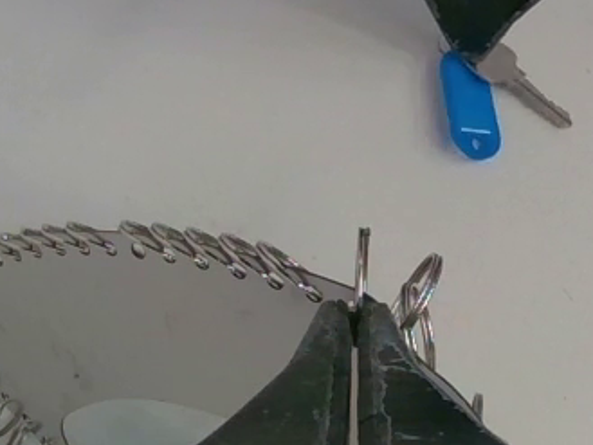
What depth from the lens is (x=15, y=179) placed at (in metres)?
0.31

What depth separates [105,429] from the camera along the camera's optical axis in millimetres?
259

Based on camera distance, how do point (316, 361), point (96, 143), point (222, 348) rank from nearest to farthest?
point (316, 361) < point (222, 348) < point (96, 143)

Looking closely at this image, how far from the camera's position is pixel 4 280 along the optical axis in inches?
8.68

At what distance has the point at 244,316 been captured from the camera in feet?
0.57

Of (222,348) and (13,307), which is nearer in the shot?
(222,348)

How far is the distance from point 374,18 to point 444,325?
135mm

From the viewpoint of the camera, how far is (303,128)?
30.9 centimetres

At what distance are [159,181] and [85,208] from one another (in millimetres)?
29

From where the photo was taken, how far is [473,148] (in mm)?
300

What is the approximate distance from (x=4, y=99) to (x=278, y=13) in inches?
4.59

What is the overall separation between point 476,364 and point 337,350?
16.6cm

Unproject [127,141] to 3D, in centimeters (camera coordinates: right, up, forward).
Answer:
(-6.5, 3.2, 31.2)

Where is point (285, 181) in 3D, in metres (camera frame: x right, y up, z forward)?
(-0.003, 0.016, 0.301)

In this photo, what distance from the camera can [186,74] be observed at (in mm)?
323

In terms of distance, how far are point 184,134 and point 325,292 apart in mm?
166

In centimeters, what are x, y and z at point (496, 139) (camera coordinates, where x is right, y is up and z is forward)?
(7.9, 3.3, 30.2)

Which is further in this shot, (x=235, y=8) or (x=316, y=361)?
(x=235, y=8)

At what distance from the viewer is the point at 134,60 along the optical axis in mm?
327

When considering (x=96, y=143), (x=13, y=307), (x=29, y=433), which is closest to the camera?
(x=13, y=307)

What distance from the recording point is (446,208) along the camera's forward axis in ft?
0.96

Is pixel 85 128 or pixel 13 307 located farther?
pixel 85 128

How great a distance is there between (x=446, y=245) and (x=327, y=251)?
0.145ft
